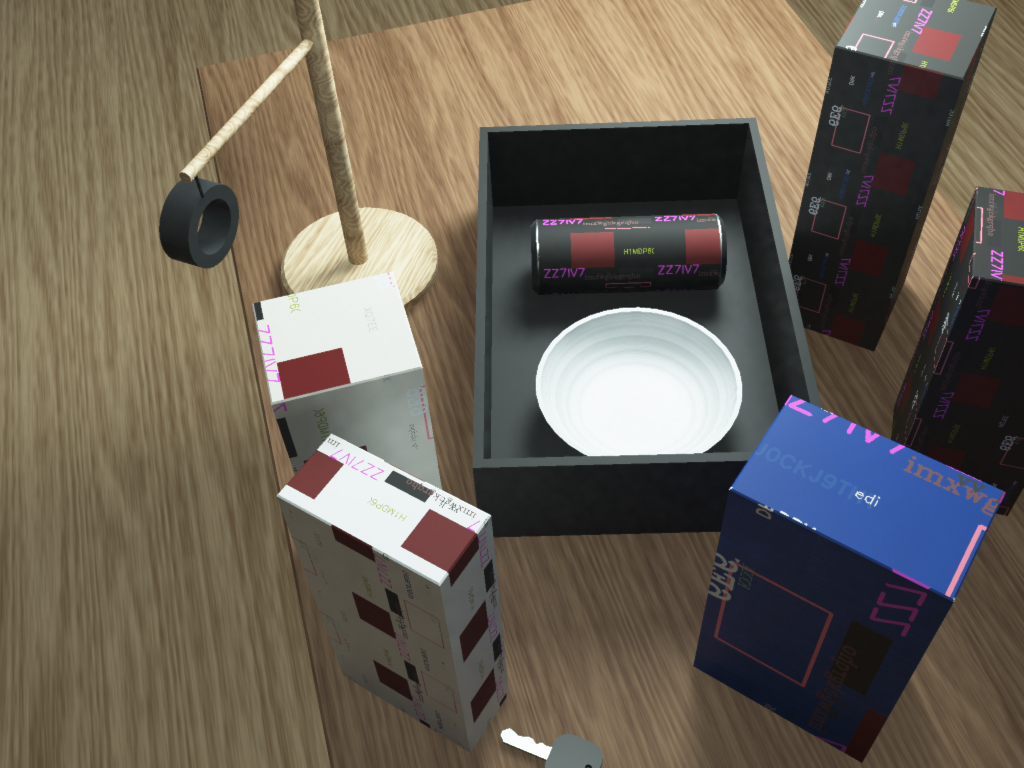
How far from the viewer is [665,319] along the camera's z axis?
29.32 inches

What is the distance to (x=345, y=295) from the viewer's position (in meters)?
0.54

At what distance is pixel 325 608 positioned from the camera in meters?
0.56

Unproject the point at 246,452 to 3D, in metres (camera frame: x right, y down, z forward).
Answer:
(-0.372, 0.096, 1.561)

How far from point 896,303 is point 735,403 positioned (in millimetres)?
175

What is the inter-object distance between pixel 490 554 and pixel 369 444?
3.50 inches

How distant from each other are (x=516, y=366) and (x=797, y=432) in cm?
29.1

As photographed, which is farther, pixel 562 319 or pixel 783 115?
pixel 783 115

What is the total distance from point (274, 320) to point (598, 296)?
322 millimetres

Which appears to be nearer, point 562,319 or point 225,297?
point 562,319

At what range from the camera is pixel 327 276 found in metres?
0.81

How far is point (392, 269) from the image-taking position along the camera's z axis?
807 millimetres

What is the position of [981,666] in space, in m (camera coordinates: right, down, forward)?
(0.260, 0.156, 0.615)

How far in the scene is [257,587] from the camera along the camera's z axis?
142.6 cm

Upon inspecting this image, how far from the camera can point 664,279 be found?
0.77 m

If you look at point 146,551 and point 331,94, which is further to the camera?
point 146,551

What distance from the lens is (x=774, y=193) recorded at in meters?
0.86
